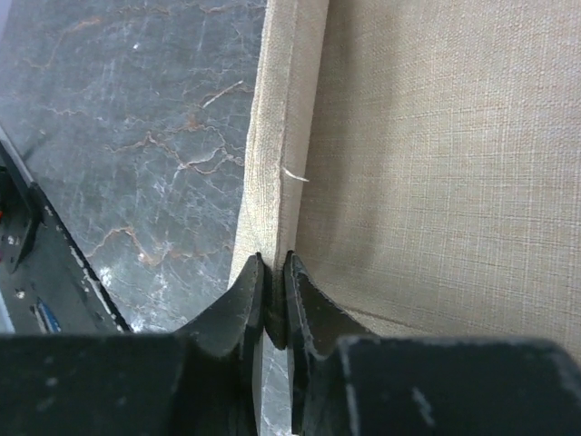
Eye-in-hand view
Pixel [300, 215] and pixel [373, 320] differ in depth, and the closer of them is pixel [373, 320].
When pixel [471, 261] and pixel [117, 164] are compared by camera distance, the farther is pixel [117, 164].
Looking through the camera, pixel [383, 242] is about 15.4 centimeters away.
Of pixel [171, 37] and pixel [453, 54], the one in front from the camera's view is pixel [453, 54].
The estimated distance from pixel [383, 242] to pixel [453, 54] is 7.5 centimeters.
